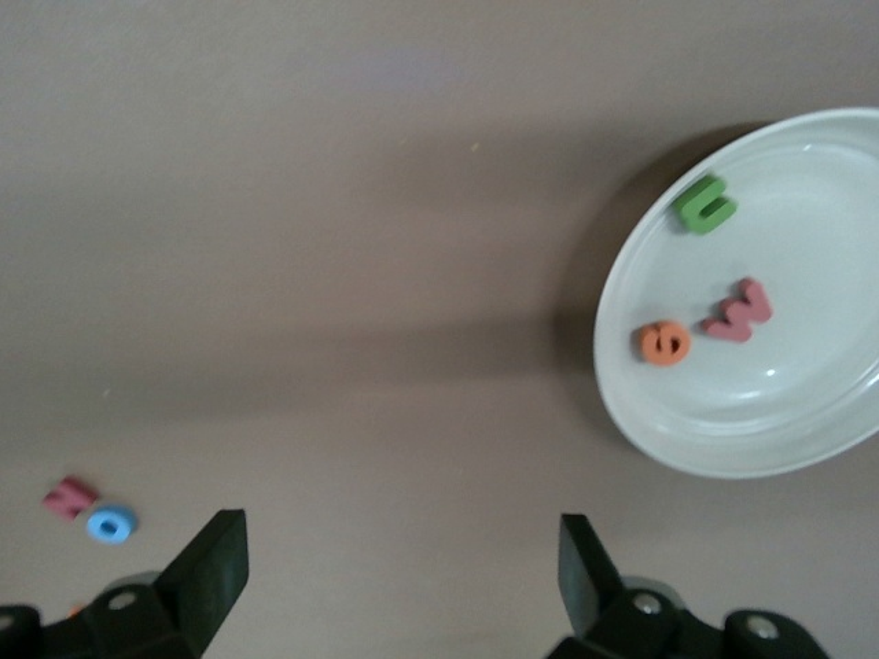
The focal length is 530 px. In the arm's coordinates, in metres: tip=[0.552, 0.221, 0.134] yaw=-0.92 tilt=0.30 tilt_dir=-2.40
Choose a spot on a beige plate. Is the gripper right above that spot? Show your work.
Beige plate: at (824, 426)
Going straight down, the gripper lands at: (412, 340)
Error right in the image ≈ 0.238 m
Error up in the image ≈ -0.057 m
Image right, in the arm's axes = (cos(yaw), sin(yaw)) = (cos(-0.92), sin(-0.92)) = (0.606, -0.796)
Image up, in the arm's axes = (-sin(yaw), cos(yaw)) = (0.796, 0.606)
Move = error right * image right + error up * image up = 0.238 * (0.606, -0.796) + (-0.057) * (0.796, 0.606) = (0.099, -0.224) m
New position = tip + move = (0.552, 0.221) + (0.099, -0.224) = (0.651, -0.003) m
Distance to move = sqrt(0.099^2 + (-0.224)^2) = 0.245 m
Lined up (within 0.02 m)? 0.245 >= 0.02, so no
